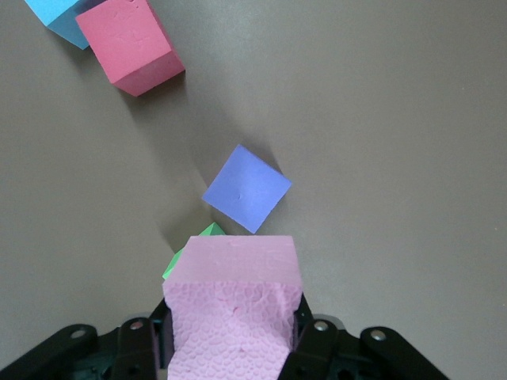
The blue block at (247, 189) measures 5.8 centimetres across.
